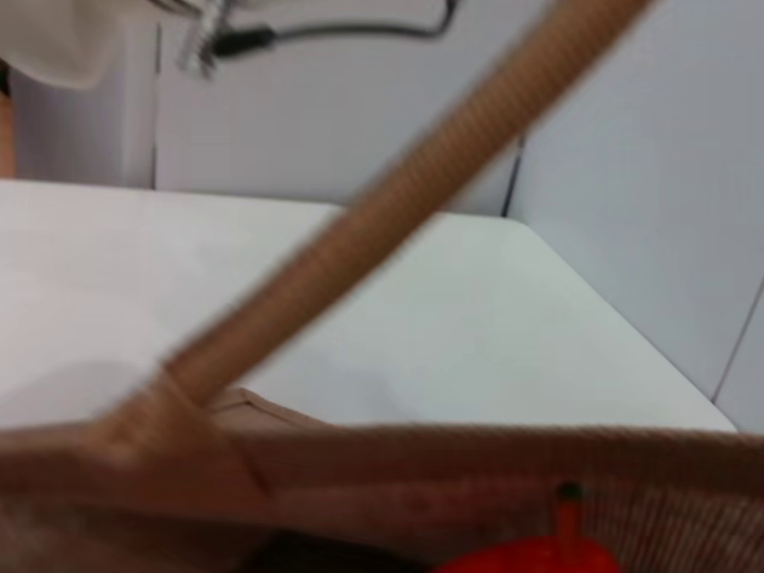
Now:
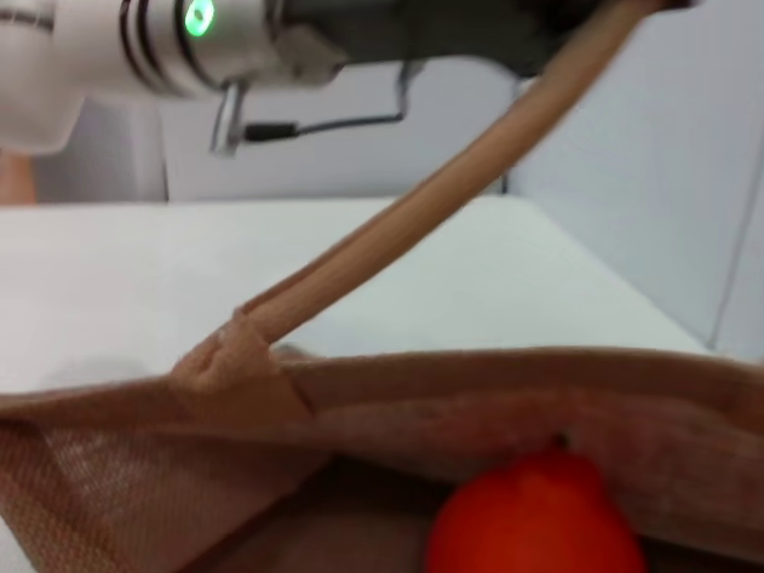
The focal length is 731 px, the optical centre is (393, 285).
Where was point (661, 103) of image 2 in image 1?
[689, 140]
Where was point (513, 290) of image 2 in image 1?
[512, 320]
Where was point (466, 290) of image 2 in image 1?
[462, 315]
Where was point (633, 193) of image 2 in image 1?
[648, 231]
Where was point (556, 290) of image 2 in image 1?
[556, 324]
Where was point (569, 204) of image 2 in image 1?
[575, 235]
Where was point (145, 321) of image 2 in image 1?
[116, 316]
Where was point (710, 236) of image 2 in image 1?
[729, 286]
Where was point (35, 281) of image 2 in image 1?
[0, 260]
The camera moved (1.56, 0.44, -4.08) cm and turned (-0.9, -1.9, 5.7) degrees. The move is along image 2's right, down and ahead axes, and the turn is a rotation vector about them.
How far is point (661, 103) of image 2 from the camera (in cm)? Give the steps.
Same point in image 1: (689, 140)
Lens distortion: small
Corrected for the turn = (689, 140) rotated by (0.9, 1.9, -5.7) degrees = (702, 95)
Shift in x = 702 - 661 = 41 px
Pixels from centre = 702 - 393 = 309 px
Depth = (focal length * move right - pixels from centre * move ahead) / shift = (731 * 1.56 - 309 * (-4.08)) / 41 = (1140.36 - (-1260.72)) / 41 = 2401.08 / 41 = 58.6 cm
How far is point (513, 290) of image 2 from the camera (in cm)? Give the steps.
Same point in image 1: (512, 320)
Lens distortion: small
Corrected for the turn = (512, 320) rotated by (0.9, 1.9, -5.7) degrees = (539, 295)
Shift in x = 539 - 513 = 26 px
Pixels from centre = 539 - 393 = 146 px
Depth = (focal length * move right - pixels from centre * move ahead) / shift = (731 * 1.56 - 146 * (-4.08)) / 26 = (1140.36 - (-595.68)) / 26 = 1736.04 / 26 = 66.8 cm
